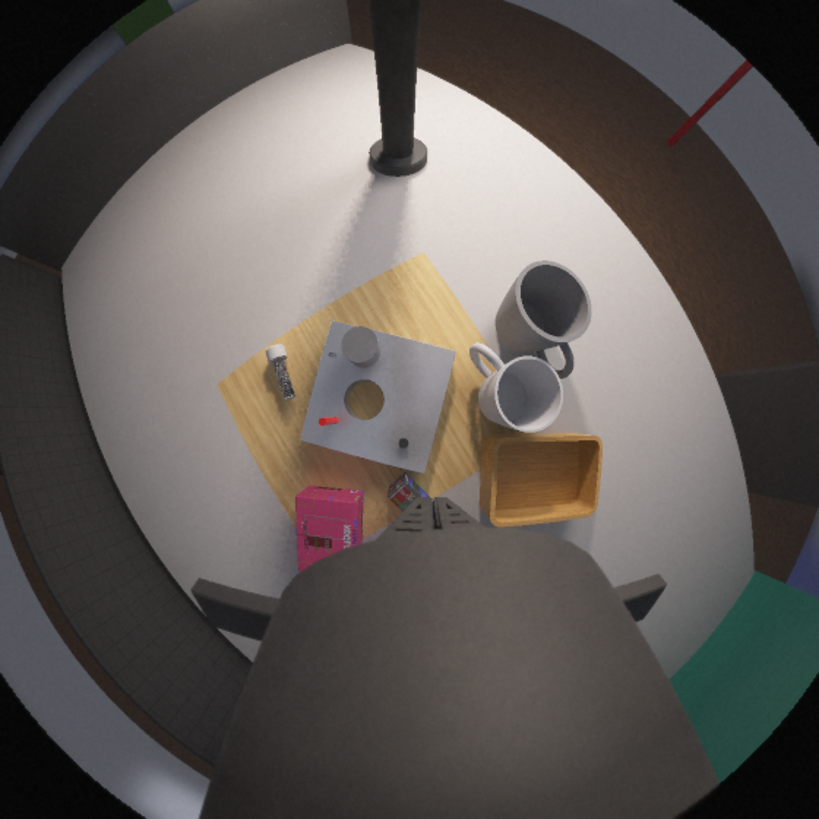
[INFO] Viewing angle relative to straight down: 1 degree
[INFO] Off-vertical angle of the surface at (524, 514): 4 degrees
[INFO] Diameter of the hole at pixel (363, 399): 4.5 cm
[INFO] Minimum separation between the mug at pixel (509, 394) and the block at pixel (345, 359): 1.5 cm
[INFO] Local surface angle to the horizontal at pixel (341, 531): 0 degrees
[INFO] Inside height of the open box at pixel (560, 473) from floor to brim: 4.4 cm
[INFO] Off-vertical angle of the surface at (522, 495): 90 degrees
